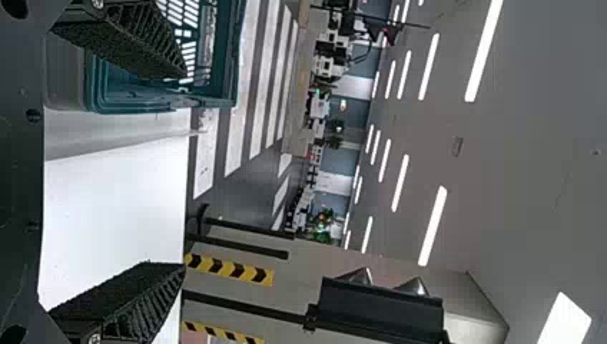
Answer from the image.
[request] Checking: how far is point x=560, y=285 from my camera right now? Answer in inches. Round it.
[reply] Roughly 79 inches.
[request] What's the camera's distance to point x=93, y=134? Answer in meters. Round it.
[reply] It's roughly 0.42 meters from the lens.
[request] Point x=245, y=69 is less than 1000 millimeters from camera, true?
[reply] no
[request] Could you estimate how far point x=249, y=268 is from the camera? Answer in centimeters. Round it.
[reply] Roughly 258 centimeters.
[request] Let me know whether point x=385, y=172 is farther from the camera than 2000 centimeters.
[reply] no
